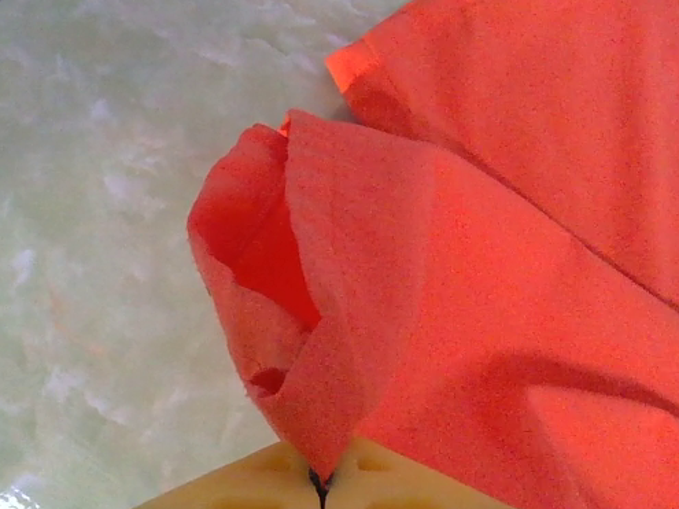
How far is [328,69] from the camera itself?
0.308 m

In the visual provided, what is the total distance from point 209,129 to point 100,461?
0.566ft

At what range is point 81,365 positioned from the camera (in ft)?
0.813

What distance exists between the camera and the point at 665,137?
34.9 centimetres

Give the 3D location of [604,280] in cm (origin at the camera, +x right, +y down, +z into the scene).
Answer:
(15.0, 1.5, 31.1)

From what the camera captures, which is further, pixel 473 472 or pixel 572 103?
pixel 572 103

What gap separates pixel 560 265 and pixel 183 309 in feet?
0.681

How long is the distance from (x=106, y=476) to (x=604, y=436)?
9.86 inches

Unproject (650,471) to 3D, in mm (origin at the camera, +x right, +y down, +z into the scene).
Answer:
(164, 114, 286)

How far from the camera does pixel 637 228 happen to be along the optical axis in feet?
1.076

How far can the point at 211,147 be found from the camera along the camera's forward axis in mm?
283

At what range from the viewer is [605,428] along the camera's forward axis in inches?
11.26

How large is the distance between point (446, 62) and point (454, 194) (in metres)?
0.084

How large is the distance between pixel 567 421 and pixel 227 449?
0.174 m

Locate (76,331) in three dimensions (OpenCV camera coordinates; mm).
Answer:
(-125, 37, 250)

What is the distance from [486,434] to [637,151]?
0.201m

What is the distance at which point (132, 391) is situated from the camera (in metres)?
0.251

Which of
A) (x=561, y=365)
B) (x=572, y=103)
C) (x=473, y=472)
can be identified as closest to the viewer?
(x=473, y=472)

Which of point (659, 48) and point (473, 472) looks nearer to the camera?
point (473, 472)

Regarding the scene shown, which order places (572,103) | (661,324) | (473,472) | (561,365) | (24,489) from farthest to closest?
1. (572,103)
2. (661,324)
3. (561,365)
4. (473,472)
5. (24,489)

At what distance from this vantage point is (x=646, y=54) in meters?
0.358

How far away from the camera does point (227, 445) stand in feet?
0.842
